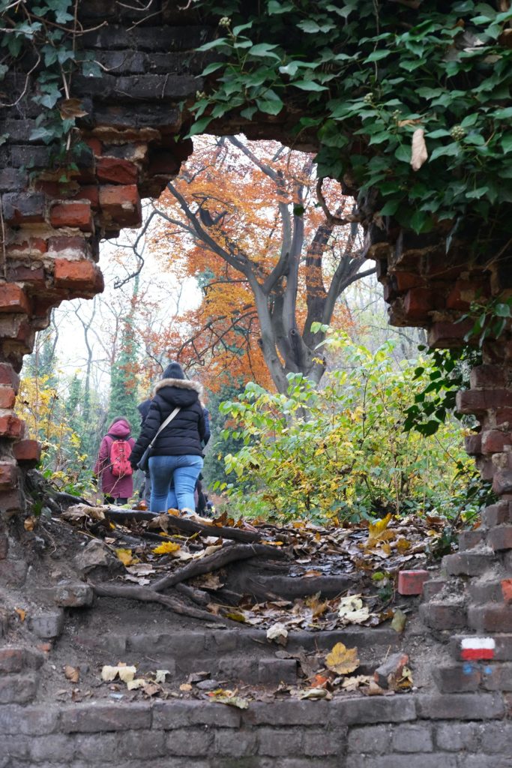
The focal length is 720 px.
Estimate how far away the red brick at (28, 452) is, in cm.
394.2
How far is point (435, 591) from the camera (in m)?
3.68
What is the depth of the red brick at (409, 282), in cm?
395.9
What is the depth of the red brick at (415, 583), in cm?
385.4
